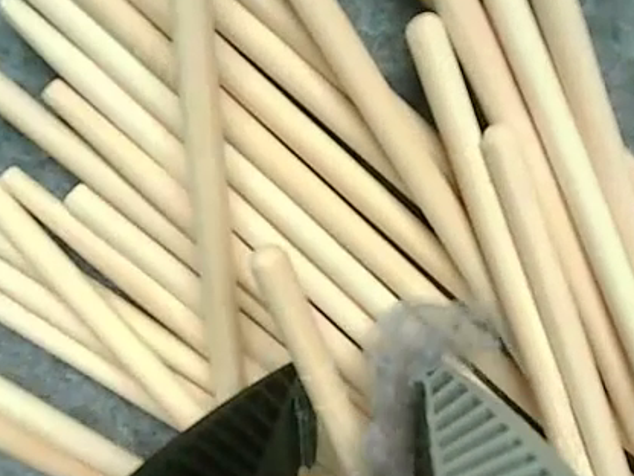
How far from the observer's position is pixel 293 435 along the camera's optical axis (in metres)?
0.120

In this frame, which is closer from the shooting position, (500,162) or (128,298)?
(500,162)

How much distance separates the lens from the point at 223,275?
0.383 ft

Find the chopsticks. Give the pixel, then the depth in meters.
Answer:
[459, 200], 0.112 meters

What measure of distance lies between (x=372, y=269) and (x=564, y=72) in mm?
44

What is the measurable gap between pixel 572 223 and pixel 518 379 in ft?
0.100

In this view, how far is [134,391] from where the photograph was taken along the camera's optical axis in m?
0.131

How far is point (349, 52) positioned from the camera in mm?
104

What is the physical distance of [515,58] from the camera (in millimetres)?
105

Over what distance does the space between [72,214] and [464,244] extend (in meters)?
0.067

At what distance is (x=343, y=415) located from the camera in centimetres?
11.7

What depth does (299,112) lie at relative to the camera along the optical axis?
0.370 feet

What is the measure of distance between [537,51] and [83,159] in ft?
0.243

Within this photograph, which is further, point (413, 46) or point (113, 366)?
point (113, 366)

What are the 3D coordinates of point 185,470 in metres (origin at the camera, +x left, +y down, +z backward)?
(0.019, 0.034, -0.100)

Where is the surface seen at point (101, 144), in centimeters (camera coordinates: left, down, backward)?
(3.5, -1.5, -11.3)

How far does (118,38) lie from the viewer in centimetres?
11.0
